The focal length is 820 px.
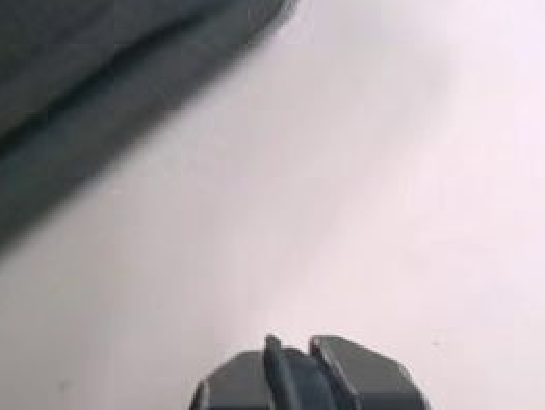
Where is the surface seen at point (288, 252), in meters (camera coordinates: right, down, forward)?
(0.002, 0.009, 0.149)

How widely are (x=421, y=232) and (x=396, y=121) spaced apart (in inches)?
1.13

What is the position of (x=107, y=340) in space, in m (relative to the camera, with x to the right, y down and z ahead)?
(-0.027, 0.022, 0.130)

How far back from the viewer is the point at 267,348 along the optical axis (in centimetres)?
8.1

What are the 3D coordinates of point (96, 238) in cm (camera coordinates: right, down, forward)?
(-3.1, 0.6, 14.1)

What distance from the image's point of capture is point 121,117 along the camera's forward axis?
14.0 cm

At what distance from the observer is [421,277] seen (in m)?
0.152

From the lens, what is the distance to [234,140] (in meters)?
0.162

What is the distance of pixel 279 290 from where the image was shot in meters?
0.143

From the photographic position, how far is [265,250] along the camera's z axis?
148mm

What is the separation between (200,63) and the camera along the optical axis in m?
0.148

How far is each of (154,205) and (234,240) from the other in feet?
0.052

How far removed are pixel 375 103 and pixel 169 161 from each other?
0.049 m

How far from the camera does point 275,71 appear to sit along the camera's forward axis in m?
0.177

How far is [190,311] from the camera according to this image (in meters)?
0.137
